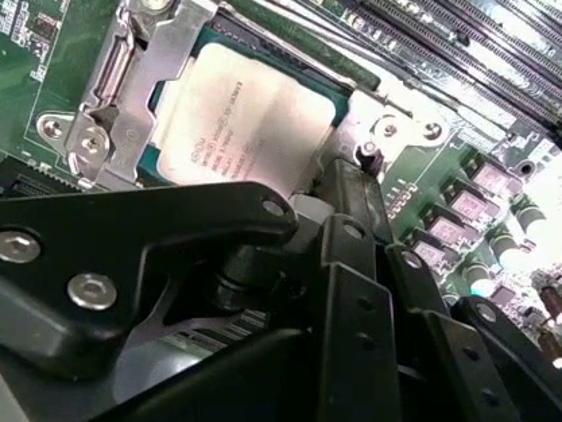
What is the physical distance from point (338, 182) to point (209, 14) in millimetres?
55

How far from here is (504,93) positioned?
5.71 inches

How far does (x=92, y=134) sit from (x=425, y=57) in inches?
3.70

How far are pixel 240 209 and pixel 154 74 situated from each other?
55 mm

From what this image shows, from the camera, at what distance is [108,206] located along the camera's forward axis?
93mm

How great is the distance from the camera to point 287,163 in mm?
154

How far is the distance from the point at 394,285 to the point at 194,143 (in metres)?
0.070

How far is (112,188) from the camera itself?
0.163 metres

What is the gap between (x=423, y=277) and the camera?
0.403 ft

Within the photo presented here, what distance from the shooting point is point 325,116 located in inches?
5.73

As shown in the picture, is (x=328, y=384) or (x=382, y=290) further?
(x=382, y=290)

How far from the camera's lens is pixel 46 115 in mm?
157

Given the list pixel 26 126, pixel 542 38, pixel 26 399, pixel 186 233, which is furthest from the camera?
pixel 26 126

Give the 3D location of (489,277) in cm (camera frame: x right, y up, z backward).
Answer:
(6.9, -2.2, -17.2)

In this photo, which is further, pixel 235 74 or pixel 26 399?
pixel 235 74

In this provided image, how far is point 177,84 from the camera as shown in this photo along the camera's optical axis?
14.4 cm

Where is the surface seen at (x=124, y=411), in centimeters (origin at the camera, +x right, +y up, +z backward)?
(-1.9, -2.4, -6.5)

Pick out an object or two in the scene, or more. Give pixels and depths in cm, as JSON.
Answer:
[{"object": "metal-framed socket", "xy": [121, 69], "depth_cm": 14.4}, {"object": "silvery square cpu", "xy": [243, 123], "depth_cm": 14.8}]
